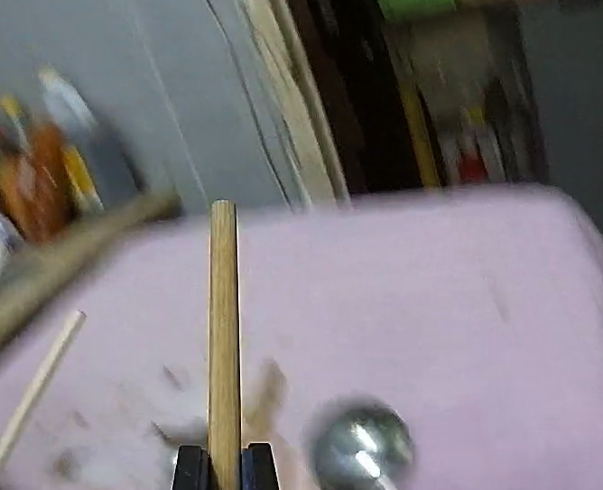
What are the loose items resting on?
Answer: They're on a pale pink surface with rounded corners.
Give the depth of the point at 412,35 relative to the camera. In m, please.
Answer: 1.865 metres
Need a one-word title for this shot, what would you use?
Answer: Sticks
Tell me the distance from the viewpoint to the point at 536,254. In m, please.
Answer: 0.354 metres
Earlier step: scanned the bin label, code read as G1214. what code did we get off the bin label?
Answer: G1214
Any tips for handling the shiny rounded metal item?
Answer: Grip gently, it may slip or roll.
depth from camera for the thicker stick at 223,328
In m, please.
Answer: 0.134 metres
